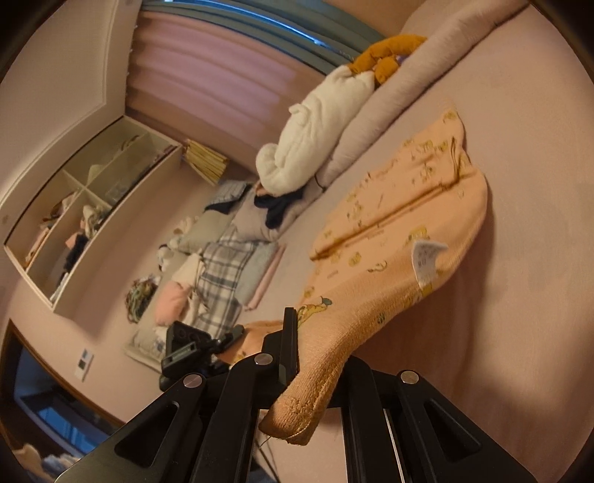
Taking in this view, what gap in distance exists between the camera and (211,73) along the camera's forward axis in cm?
113.4

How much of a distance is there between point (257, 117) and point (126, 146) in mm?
1182

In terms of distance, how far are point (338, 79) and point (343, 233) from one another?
0.55m

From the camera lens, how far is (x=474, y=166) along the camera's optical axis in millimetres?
178

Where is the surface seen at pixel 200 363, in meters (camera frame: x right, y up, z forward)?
(-0.137, -0.155, 0.281)

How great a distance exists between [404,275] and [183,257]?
1480 millimetres

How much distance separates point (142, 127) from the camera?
1.45m

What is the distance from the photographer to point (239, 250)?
1142 millimetres

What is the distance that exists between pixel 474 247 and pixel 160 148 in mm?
2116

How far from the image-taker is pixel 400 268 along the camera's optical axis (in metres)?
0.13

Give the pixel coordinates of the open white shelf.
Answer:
(85,208)

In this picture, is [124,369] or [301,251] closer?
[301,251]

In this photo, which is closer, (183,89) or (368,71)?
(368,71)

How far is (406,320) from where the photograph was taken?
0.19 m

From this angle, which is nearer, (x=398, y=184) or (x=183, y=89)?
(x=398, y=184)

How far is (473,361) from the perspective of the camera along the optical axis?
0.351ft

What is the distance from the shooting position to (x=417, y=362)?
0.15 metres

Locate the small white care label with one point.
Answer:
(425, 260)

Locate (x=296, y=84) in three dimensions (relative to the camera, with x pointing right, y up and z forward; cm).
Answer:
(0.2, 104.4, 112.0)
